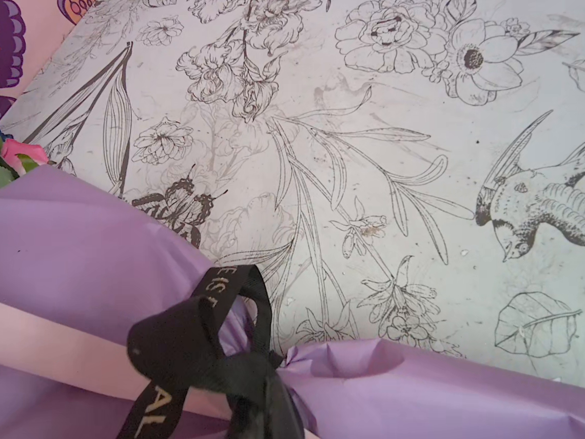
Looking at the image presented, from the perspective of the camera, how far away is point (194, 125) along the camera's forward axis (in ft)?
1.09

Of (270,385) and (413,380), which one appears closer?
(270,385)

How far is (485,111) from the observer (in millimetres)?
283

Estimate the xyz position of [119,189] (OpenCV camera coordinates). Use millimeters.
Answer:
(-163, -26, 310)

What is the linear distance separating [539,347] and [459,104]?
6.86 inches

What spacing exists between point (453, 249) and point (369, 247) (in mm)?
53

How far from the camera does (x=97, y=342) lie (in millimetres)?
153

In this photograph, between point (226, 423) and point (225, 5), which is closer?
point (226, 423)

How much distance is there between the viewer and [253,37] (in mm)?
376

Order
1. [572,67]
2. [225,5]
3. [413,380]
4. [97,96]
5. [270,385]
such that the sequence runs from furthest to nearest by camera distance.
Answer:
[225,5] → [97,96] → [572,67] → [413,380] → [270,385]

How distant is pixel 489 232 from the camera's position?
0.24m

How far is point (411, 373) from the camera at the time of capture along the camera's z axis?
6.08 inches

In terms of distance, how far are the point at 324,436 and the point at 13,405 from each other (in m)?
0.17

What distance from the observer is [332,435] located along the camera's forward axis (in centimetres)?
16.2

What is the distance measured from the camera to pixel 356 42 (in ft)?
1.13

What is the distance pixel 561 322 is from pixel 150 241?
0.808 feet

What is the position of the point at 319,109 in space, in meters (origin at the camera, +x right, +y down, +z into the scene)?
(0.023, -0.094, 0.313)

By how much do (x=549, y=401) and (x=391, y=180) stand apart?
6.24 inches

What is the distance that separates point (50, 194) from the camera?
0.813ft

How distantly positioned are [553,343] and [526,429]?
0.289ft

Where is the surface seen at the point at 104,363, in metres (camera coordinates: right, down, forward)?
(-0.089, 0.063, 0.159)

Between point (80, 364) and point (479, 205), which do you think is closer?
point (80, 364)

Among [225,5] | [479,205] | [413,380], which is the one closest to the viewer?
[413,380]
